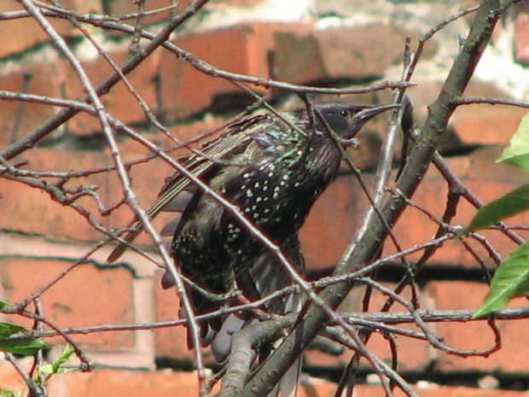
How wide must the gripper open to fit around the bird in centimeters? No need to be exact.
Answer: 9 cm
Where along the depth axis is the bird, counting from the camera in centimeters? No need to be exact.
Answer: 105 cm
